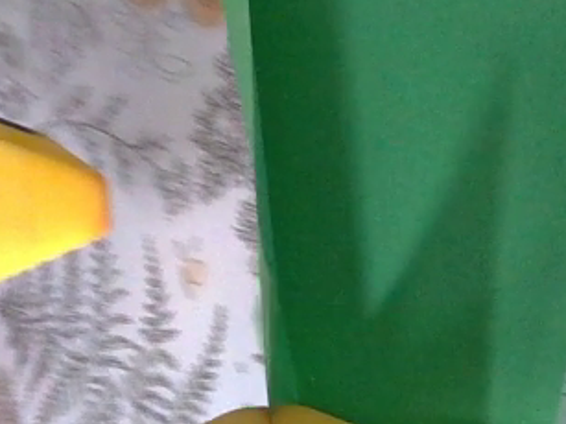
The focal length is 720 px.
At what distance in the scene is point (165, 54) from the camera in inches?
9.41

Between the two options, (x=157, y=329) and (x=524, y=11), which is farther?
(x=157, y=329)

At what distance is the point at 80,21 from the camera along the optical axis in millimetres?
282

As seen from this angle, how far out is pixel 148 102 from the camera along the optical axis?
0.798 feet

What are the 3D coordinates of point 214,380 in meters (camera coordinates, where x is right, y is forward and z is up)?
(-0.019, 0.207, -0.048)

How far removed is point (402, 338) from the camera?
0.112 metres

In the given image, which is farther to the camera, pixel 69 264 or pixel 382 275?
pixel 69 264

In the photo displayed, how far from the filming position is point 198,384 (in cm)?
21.2

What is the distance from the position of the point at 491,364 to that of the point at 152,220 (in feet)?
0.464

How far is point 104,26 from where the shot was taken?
0.269 meters

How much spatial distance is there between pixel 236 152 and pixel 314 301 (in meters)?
0.107

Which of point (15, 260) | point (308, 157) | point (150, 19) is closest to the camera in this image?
point (308, 157)

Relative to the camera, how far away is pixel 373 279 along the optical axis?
0.365 feet

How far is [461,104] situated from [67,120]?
20.3 centimetres

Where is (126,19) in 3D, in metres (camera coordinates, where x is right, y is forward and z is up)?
(-0.057, 0.258, 0.070)

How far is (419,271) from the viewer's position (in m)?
0.113

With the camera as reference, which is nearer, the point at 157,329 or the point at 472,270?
the point at 472,270

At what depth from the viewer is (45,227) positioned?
0.598 feet

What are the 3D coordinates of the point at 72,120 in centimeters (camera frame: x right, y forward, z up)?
(-8.2, 27.7, 3.6)

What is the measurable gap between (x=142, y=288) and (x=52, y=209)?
6.1 centimetres

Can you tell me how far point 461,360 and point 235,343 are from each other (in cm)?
9.8

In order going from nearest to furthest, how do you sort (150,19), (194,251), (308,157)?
(308,157) < (194,251) < (150,19)

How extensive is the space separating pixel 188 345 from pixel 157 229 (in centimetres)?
4.0
